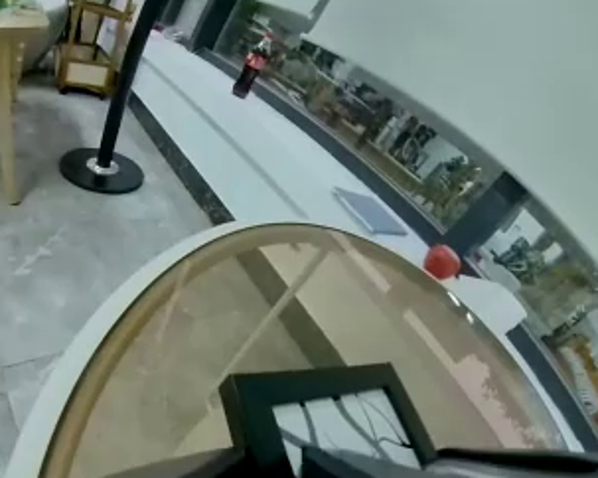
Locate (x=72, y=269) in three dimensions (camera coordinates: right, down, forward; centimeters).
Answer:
(-52.7, 5.0, 58.5)

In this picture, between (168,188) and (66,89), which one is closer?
(168,188)

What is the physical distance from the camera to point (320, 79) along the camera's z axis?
3.870 feet

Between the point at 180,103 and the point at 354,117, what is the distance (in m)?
0.69

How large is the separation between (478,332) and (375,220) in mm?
366

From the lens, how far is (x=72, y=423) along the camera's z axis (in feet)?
0.24

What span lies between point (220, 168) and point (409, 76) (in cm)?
64.3

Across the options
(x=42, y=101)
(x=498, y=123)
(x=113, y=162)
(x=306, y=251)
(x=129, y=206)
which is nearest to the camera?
(x=306, y=251)

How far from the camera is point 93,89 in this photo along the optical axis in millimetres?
1383

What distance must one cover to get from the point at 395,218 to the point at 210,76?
3.206 ft

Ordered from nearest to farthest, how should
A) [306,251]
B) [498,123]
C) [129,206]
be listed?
[306,251] → [498,123] → [129,206]

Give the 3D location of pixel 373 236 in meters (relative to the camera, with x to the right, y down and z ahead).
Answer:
(0.162, -0.009, 0.647)

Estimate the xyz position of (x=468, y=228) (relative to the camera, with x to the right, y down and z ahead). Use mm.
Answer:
(446, -42, 746)

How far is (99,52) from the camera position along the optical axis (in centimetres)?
166.7

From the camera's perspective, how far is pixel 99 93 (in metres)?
1.45

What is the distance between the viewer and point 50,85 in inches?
50.71

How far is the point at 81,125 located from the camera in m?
1.12

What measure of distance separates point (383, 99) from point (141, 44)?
783 mm

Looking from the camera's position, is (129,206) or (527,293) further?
(129,206)

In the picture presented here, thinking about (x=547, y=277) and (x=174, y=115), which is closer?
(x=547, y=277)

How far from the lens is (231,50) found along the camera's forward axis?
4.969 ft

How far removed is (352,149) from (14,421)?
1.16 meters

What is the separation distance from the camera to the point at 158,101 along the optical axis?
4.223ft
